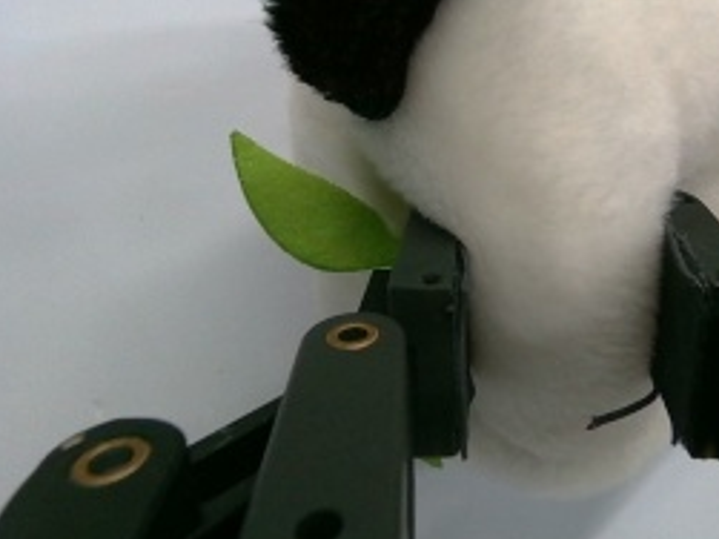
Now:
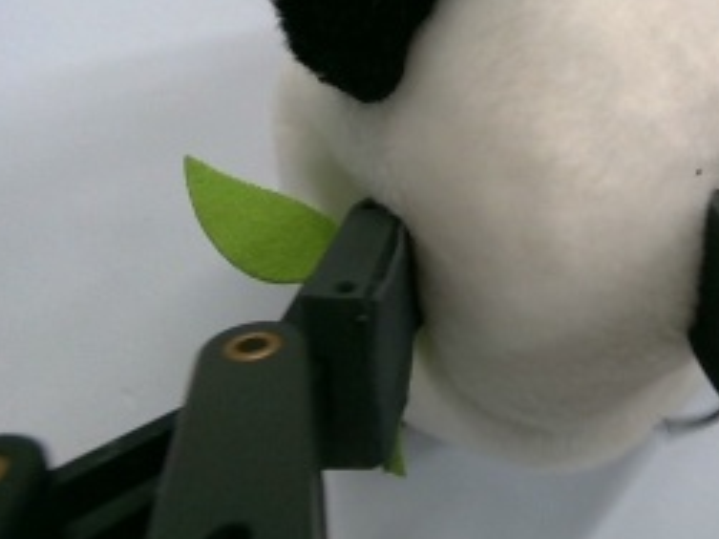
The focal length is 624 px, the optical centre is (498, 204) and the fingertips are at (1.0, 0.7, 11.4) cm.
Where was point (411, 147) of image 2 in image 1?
[410, 166]
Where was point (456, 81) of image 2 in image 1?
[451, 95]
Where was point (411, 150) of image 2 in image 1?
[410, 170]
